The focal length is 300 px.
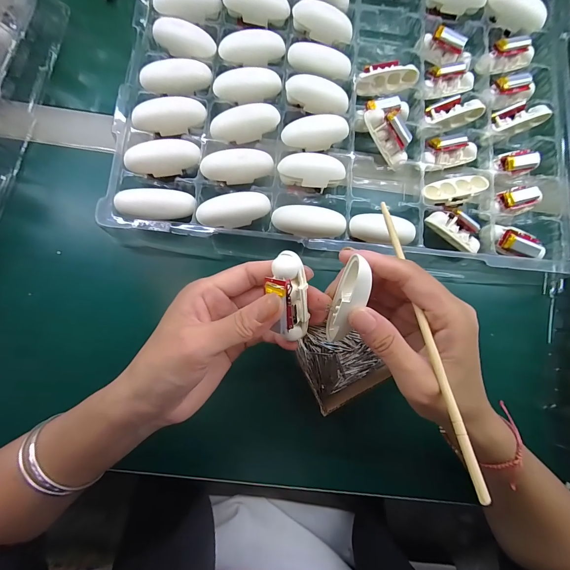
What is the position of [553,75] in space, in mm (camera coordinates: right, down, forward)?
(289, -226, 318)

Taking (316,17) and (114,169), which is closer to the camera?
(114,169)

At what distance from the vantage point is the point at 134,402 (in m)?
0.182

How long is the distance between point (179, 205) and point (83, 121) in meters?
0.288

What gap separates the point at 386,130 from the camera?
11.38 inches

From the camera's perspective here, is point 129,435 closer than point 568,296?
Yes

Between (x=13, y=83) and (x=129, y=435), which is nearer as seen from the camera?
(x=129, y=435)

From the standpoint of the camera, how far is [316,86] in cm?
28.5

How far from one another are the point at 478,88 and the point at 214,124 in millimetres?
288

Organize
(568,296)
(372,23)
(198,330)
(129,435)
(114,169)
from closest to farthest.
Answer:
(198,330)
(129,435)
(114,169)
(568,296)
(372,23)

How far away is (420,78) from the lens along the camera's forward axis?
12.21 inches

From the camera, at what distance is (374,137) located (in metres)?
0.297

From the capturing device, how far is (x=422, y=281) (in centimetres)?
18.1

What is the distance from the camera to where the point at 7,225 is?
295 millimetres

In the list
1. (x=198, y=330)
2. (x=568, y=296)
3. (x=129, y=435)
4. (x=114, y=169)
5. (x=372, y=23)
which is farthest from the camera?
(x=372, y=23)

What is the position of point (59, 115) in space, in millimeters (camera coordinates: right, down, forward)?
(-293, -221, 383)

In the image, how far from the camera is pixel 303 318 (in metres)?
0.198

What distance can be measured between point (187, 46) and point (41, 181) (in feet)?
0.685

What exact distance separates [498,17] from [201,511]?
59.7 cm

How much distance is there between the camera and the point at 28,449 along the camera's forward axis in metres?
0.209

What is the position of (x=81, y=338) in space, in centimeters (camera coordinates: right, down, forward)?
(-27.7, 7.3, 40.0)

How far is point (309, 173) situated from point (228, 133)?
0.090 metres

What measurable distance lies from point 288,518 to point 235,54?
47.5cm
